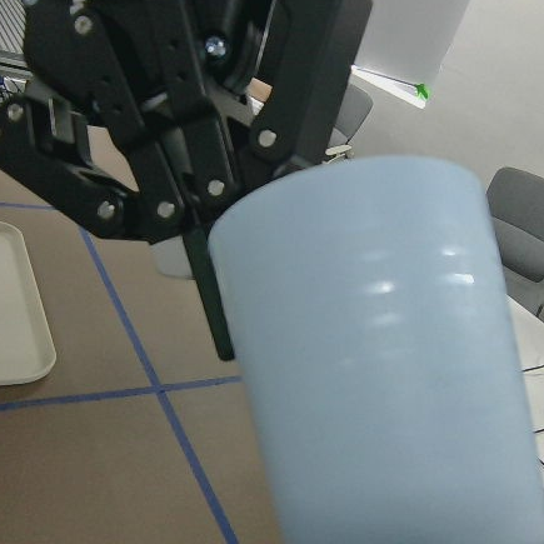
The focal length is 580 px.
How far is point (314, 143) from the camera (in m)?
0.163
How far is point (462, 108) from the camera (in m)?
3.167
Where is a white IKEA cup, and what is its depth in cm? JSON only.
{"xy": [359, 275], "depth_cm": 11.6}
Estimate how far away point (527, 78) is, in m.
2.883
